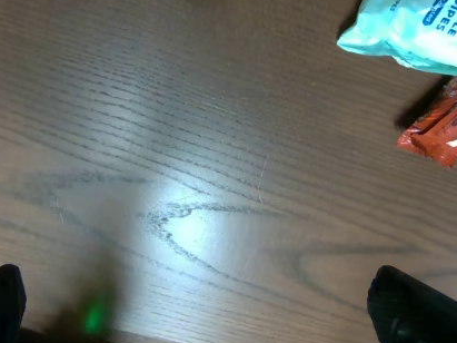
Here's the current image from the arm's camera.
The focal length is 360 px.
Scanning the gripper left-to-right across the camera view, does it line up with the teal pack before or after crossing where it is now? After
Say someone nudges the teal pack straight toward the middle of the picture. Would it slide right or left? Left
